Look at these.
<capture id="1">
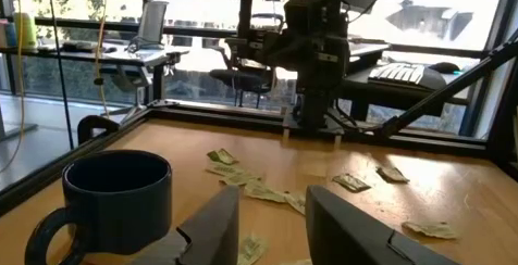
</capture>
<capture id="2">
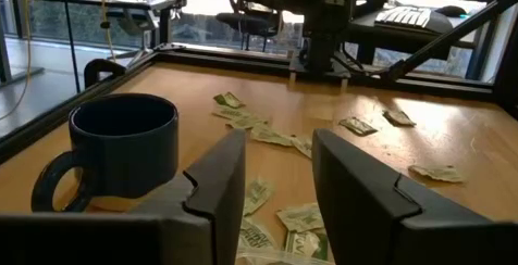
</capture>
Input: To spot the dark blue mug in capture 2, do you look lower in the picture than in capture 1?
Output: no
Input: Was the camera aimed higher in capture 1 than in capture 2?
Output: yes
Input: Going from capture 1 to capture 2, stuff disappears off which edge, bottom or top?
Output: top
